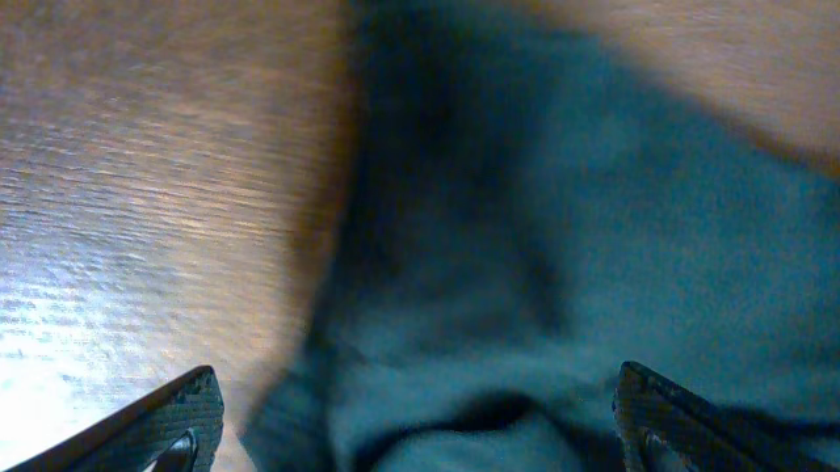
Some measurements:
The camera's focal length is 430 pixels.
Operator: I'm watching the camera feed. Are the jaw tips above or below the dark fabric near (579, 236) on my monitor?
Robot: Below
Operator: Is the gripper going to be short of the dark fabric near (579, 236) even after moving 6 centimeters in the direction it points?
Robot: No
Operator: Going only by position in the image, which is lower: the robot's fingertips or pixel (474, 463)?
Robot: Pixel (474, 463)
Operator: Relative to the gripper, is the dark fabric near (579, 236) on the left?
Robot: No
